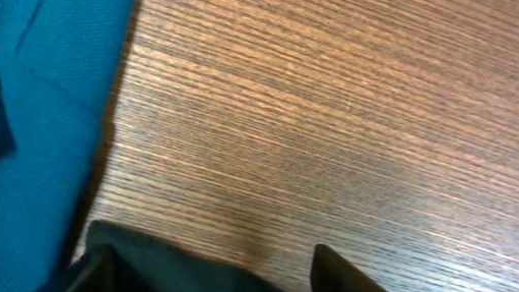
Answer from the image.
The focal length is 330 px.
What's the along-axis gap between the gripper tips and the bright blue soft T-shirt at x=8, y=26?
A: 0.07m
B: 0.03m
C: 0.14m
B
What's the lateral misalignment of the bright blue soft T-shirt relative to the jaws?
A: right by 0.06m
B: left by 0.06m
B
